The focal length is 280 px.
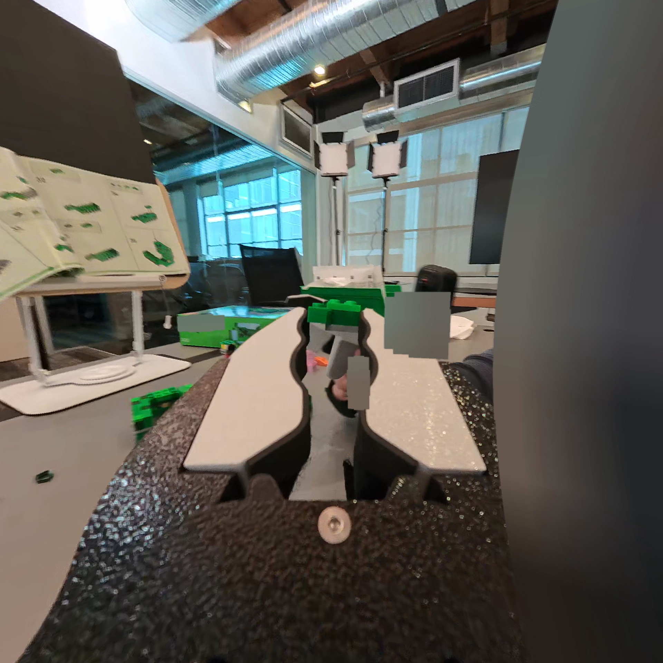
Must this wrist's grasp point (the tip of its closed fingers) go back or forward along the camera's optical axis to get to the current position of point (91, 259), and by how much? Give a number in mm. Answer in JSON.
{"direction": "forward", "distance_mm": 278}

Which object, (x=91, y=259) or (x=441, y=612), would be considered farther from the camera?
(x=91, y=259)

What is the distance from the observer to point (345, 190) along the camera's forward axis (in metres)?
4.705

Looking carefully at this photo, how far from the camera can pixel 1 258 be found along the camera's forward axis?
31.8 cm

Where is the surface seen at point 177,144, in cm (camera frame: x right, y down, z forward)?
(-259.5, -315.4, 469.2)

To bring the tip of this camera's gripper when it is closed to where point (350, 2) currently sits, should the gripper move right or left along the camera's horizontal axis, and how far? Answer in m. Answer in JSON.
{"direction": "right", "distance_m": 0.141}

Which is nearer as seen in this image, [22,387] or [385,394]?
[385,394]

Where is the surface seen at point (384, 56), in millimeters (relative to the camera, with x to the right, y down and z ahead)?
(617, -3203, 3239)

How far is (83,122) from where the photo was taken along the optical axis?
0.460 meters

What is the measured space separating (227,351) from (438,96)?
12.634 ft

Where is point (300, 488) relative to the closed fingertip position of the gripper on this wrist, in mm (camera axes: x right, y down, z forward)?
(-26, 140, 88)

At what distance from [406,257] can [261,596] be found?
472.3 cm

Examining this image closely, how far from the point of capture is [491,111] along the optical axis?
3491 mm

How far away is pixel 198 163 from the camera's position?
487.8cm

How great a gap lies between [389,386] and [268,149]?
4356 millimetres

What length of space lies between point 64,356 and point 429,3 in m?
4.469

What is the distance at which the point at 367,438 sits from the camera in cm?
7.1

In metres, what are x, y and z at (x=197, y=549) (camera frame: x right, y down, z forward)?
(-0.022, 0.036, 0.046)

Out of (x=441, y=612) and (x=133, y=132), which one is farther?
(x=133, y=132)

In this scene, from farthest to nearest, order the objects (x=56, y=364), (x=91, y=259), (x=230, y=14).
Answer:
(x=230, y=14)
(x=56, y=364)
(x=91, y=259)

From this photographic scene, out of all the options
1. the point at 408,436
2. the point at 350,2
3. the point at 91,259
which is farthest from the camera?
the point at 350,2

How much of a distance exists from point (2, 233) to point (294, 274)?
1522 millimetres

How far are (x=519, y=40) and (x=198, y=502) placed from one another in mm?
4767

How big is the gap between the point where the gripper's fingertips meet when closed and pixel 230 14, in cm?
439.1

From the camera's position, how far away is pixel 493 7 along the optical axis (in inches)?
98.65

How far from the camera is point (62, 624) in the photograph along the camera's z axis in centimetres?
4.2

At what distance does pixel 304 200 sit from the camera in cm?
467.7
